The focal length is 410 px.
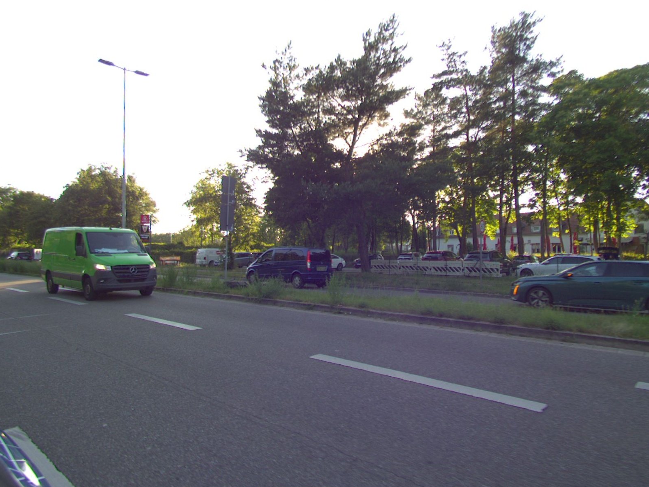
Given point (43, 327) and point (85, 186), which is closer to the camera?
point (43, 327)

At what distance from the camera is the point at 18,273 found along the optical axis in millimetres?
28226

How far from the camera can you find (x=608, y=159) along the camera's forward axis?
30.2 meters

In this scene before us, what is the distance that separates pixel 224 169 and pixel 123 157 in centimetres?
1497

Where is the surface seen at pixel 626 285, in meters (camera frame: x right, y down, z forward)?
(7.64, 1.03, 10.28)

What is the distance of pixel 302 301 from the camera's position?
10535 millimetres

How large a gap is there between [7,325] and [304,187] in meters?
17.1

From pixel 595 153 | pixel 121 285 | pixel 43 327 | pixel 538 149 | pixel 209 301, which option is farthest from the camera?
pixel 538 149

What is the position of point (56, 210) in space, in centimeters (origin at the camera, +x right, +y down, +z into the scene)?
(-3928, -469, 5996)

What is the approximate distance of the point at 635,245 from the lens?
5439 centimetres

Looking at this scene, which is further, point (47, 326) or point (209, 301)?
point (209, 301)

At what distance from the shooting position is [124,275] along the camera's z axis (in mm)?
13604

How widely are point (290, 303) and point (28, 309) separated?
23.6 ft

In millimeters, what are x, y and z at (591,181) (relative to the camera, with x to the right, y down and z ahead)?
(21053, -4743, 32049)

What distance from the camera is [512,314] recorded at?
7431 millimetres

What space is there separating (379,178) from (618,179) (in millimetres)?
18638

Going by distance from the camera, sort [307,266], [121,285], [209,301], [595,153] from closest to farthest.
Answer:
[209,301]
[121,285]
[307,266]
[595,153]

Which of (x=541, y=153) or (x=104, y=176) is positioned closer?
(x=541, y=153)

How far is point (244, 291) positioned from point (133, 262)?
4382 millimetres

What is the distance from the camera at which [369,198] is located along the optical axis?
20.2 m

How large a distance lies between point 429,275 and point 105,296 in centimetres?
1821

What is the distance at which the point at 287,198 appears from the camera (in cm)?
2649

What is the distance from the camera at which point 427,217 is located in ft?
129
